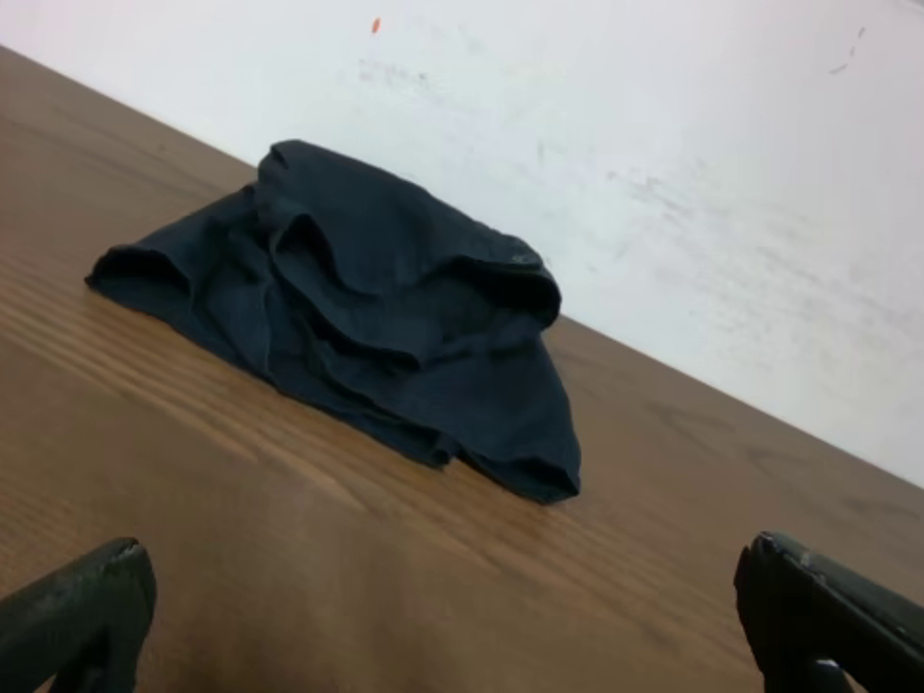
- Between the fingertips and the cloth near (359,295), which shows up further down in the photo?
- the fingertips
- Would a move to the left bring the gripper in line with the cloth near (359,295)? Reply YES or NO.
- YES
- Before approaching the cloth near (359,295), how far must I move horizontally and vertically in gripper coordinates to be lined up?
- 57 millimeters left, then 75 millimeters down
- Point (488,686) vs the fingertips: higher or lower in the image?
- lower
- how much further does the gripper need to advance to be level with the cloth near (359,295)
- about 306 millimeters
